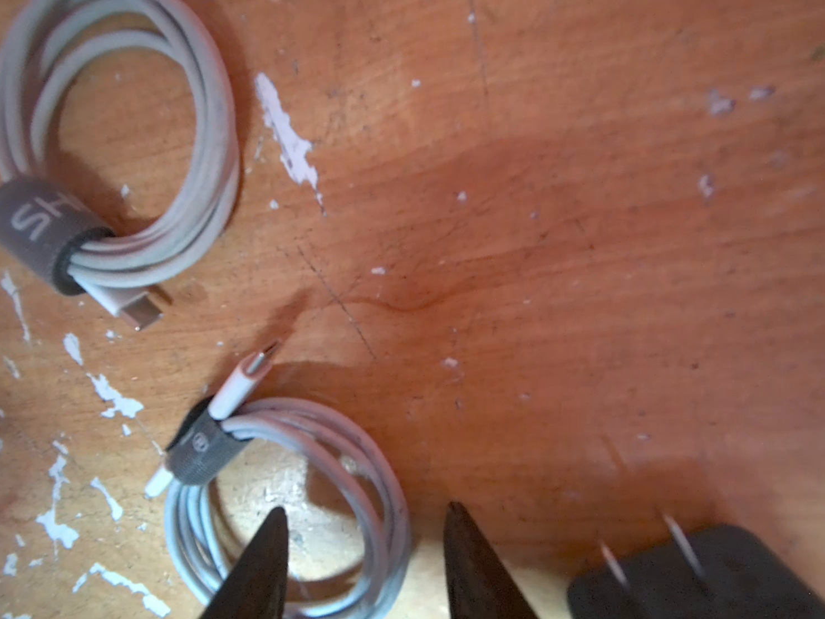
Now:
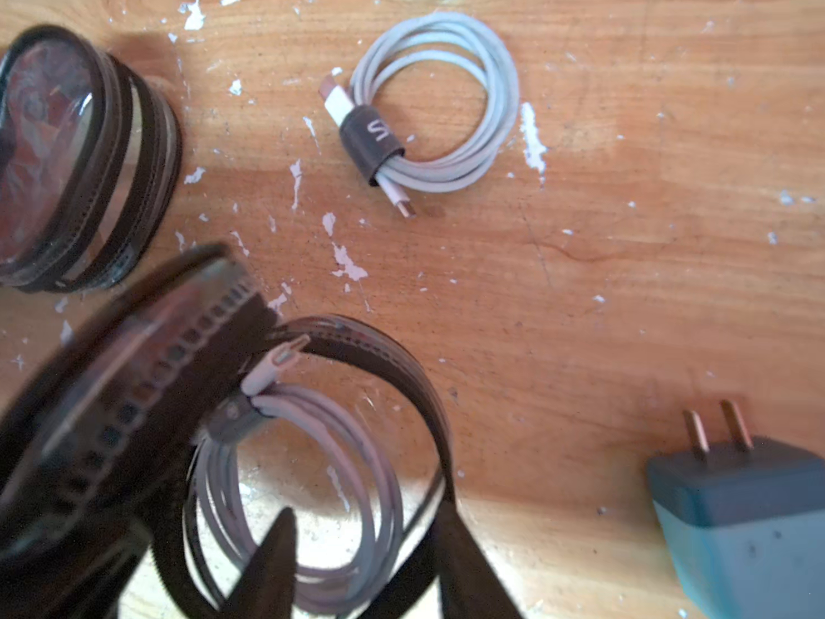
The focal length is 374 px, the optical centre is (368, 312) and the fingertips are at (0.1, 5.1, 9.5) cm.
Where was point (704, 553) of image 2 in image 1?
out of view
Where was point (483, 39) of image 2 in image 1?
out of view
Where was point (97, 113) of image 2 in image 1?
out of view
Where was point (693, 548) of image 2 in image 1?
out of view
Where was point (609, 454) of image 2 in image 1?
[519, 576]
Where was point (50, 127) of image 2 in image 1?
out of view
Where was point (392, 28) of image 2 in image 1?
[10, 30]
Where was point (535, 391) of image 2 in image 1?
[397, 513]
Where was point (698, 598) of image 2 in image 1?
out of view
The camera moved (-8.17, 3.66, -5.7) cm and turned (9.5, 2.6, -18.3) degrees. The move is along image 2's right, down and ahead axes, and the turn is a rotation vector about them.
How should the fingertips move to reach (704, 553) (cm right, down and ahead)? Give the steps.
In image 1: out of view, so can't triangulate
Depth by eye ≈ 11.3 cm
Right of the camera ≈ 10.2 cm
Down from the camera ≈ 6.8 cm
Offset = (right, down, depth) − fingertips = (10.2, 6.8, 11.3) − (0.1, 5.1, 9.5) = (10.1, 1.7, 1.8) cm
Between the fingers? no
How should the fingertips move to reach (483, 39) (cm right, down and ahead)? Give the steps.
In image 1: out of view, so can't triangulate
Depth by eye ≈ 15.4 cm
Right of the camera ≈ 4.8 cm
Down from the camera ≈ -10.5 cm
Offset = (right, down, depth) − fingertips = (4.8, -10.5, 15.4) − (0.1, 5.1, 9.5) = (4.7, -15.6, 5.9) cm
Between the fingers? no
